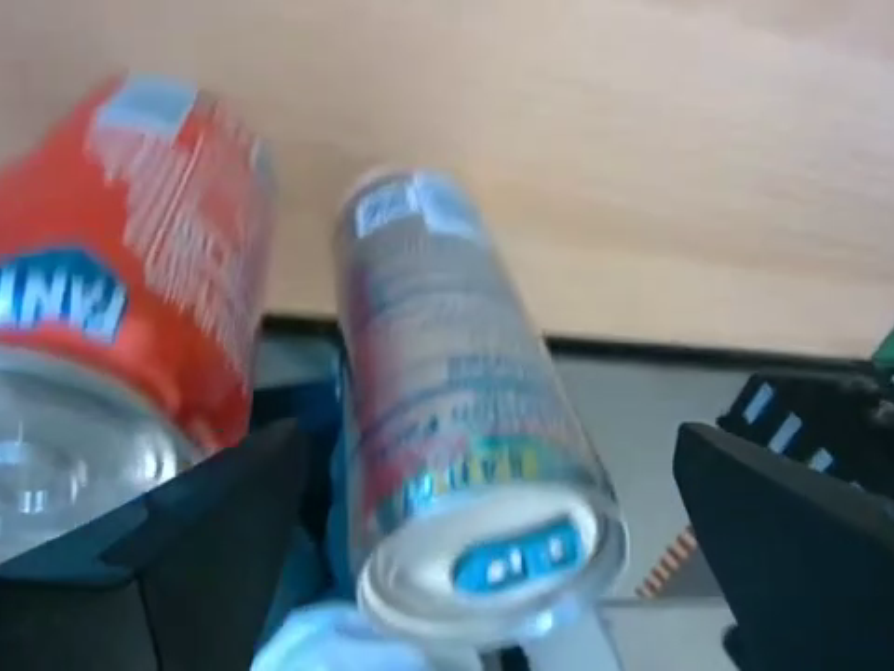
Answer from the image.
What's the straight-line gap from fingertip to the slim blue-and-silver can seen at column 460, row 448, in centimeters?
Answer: About 1 centimeter
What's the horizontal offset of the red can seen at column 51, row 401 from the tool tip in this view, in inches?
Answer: Left 3 inches
